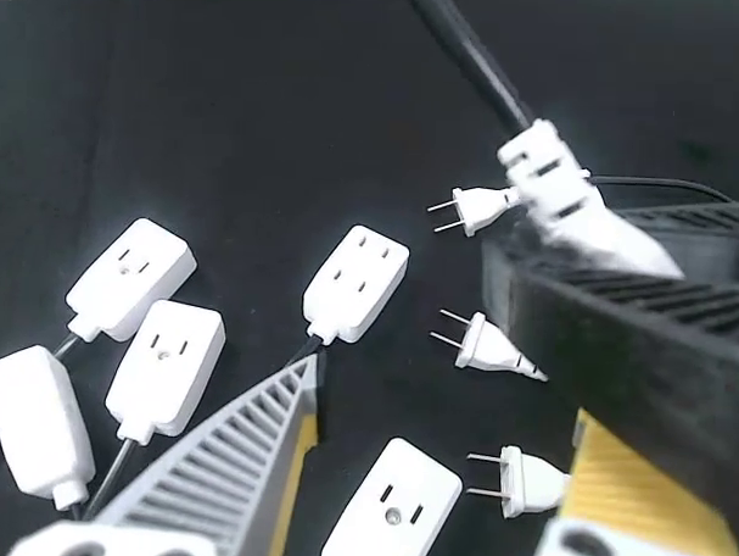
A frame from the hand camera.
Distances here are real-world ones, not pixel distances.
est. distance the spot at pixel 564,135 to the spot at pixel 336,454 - 24 centimetres.
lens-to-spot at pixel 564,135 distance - 35 centimetres.
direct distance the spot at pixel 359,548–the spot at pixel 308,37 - 33 centimetres.
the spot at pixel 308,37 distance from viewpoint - 38 centimetres.
